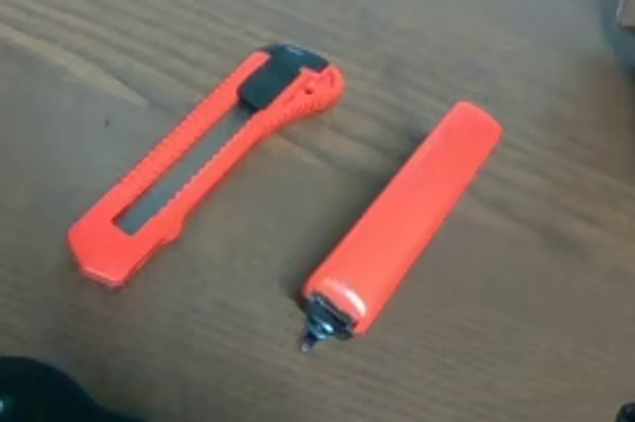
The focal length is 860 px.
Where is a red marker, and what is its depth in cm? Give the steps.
Position in the image: (360, 273)
Opposite edges: (367, 209), (420, 252)
Span in pixels = √((420 - 367)² + (252 - 209)²) = 68 px
Physical span ≈ 2.1 cm
Distance from the camera = focal length · physical span / span in pixels = 860 · 2.1 / 68 = 26.6 cm
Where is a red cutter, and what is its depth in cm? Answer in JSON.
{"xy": [284, 82], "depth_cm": 32.6}
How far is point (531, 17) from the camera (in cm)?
44.0
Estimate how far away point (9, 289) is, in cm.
25.3
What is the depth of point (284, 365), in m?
0.261
